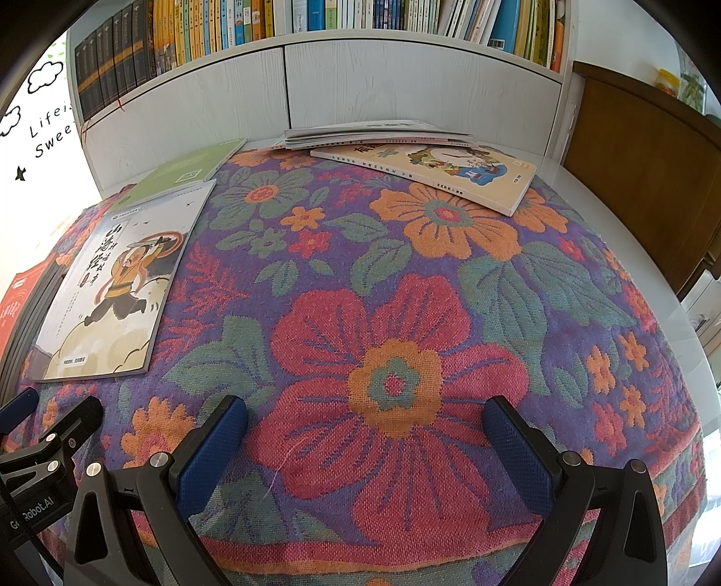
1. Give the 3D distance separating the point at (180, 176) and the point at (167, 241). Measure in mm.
158 mm
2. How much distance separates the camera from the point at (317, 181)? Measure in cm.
22.8 cm
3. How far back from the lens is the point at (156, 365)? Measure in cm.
11.4 cm
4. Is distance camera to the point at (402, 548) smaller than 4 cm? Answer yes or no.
no
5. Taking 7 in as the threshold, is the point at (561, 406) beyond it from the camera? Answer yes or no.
no
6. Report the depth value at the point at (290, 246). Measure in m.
0.170 m
